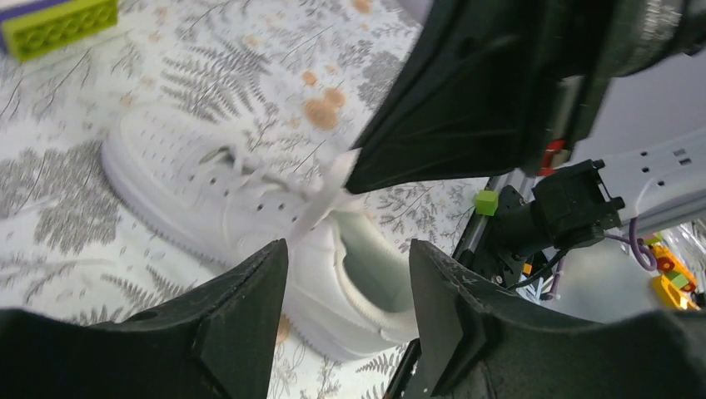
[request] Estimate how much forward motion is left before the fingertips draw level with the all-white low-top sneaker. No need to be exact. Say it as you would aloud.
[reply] eighty millimetres
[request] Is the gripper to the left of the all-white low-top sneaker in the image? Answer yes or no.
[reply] no
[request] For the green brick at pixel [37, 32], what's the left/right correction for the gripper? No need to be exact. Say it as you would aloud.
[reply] left two hundred fifty millimetres
